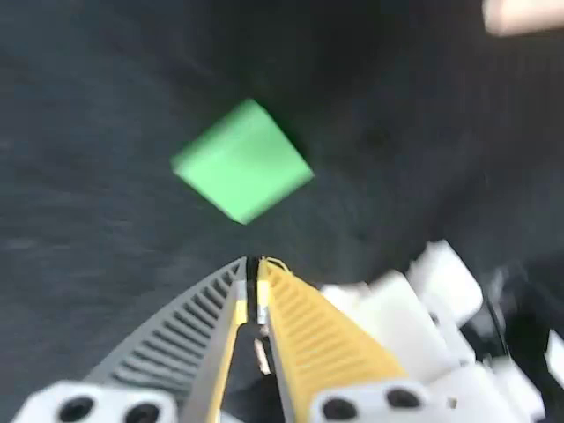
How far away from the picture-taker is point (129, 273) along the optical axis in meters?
0.17

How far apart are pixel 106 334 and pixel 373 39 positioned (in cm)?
17.4

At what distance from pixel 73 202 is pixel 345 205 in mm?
111

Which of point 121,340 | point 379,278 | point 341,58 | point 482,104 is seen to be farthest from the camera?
point 379,278

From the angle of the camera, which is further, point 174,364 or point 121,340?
point 121,340

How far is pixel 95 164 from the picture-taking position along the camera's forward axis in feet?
0.46

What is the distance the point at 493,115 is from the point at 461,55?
0.04 m

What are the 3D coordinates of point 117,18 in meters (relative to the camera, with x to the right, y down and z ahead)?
(-0.044, -0.053, 0.114)

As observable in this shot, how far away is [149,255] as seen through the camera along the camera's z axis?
170 millimetres

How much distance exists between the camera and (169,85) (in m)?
0.13

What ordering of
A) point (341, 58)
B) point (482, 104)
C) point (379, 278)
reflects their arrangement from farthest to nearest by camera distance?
point (379, 278) > point (482, 104) > point (341, 58)

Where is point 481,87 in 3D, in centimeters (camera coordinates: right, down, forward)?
(8.4, -4.7, 16.1)

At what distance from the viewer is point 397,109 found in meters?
0.16

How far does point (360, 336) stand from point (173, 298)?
11.8 centimetres

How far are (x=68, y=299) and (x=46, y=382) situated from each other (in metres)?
0.07

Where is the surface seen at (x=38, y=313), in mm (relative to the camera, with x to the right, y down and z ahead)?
(-101, 46, 174)

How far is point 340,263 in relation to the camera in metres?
0.21

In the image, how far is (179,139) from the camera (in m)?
0.14

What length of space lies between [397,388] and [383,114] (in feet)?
0.36

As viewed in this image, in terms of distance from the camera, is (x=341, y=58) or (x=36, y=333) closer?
(x=341, y=58)

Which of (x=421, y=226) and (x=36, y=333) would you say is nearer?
(x=36, y=333)

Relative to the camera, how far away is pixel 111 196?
148 mm

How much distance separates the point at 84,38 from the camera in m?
0.12
